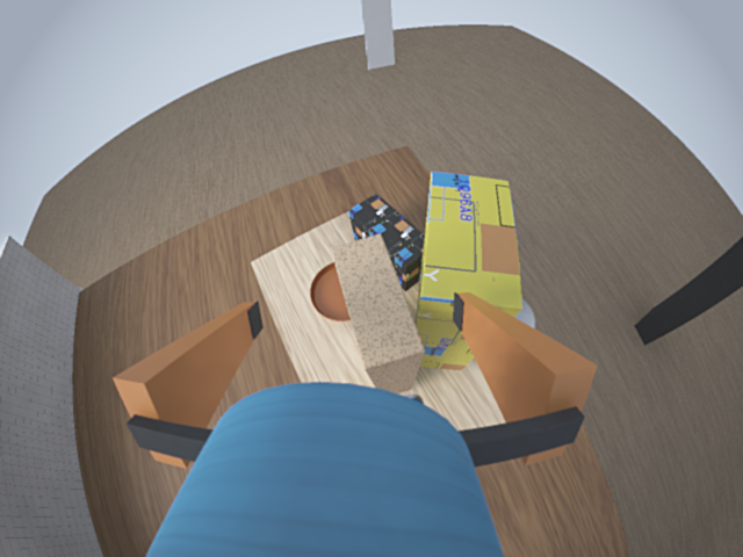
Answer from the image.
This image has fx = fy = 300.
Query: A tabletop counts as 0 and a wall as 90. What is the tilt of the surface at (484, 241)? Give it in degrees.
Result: 0 degrees.
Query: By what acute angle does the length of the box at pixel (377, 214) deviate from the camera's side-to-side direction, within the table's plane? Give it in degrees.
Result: 52 degrees.
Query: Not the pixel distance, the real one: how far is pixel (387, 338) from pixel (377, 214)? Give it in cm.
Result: 25.2 centimeters.
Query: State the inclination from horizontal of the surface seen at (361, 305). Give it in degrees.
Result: 0 degrees.
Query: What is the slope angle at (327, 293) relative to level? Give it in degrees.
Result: 0 degrees.
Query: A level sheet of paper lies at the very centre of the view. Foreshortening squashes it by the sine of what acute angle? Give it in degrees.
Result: 62 degrees.
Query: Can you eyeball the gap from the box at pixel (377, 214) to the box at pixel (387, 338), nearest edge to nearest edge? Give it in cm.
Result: 5.3 centimeters.
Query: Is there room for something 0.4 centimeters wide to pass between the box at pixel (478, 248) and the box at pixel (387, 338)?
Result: Yes.
